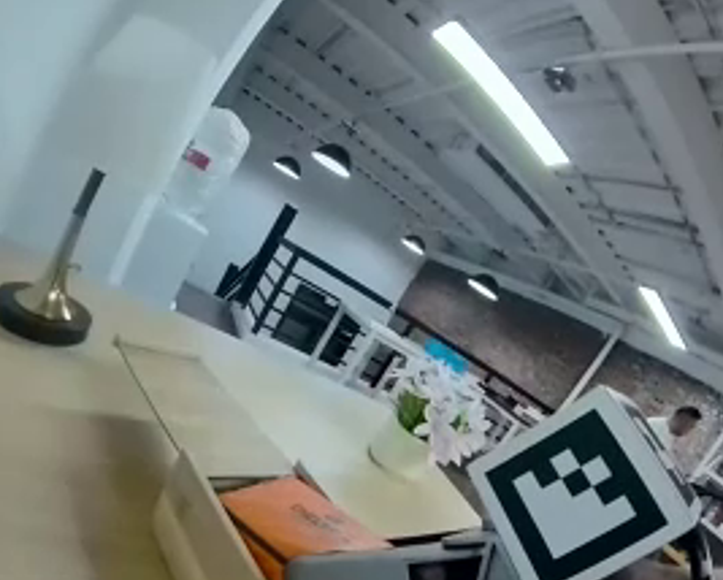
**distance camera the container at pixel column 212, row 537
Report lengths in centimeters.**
I'd estimate 20.9 cm.

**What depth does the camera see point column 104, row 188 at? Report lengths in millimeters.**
Estimated at 958 mm.

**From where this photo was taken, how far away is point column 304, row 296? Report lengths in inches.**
Close to 160.7 in.

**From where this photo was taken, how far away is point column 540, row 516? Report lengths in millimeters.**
127 mm.

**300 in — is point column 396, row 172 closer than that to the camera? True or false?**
True

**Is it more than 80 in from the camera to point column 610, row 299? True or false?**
True

